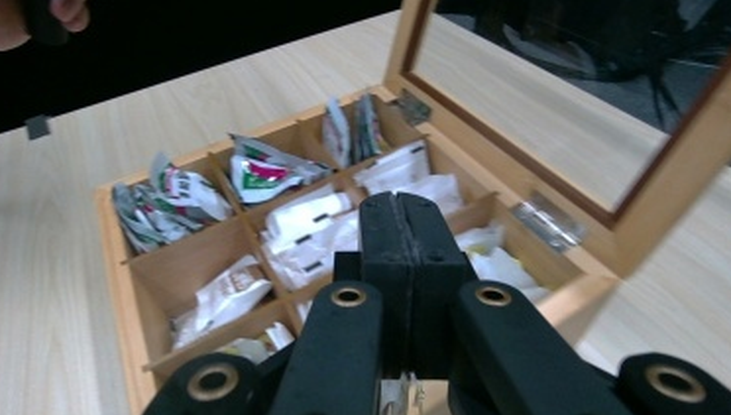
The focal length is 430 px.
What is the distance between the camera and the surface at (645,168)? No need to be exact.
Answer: 0.20 metres.
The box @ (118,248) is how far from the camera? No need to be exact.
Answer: Looks like 0.24 metres.
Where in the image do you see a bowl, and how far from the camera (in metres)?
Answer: This photo doesn't show any bowl.
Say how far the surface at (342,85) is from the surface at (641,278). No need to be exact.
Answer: Roughly 0.35 metres.
